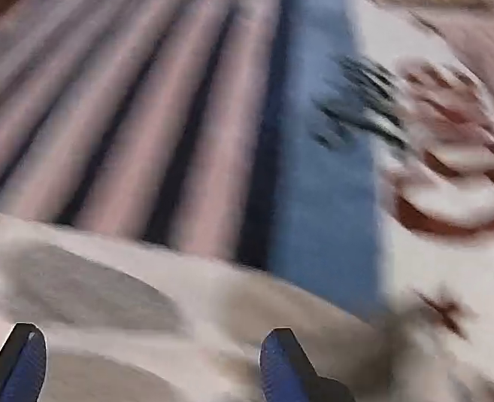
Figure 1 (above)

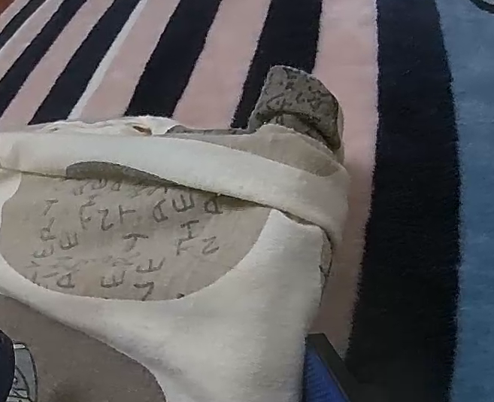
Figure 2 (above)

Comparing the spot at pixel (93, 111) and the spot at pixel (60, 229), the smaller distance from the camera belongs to the spot at pixel (60, 229).
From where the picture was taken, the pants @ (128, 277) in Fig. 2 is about 0.127 metres away.
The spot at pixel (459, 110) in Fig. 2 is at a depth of 0.168 metres.
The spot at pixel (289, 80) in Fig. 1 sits 0.425 metres from the camera.
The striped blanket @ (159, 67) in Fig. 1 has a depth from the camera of 0.450 metres.
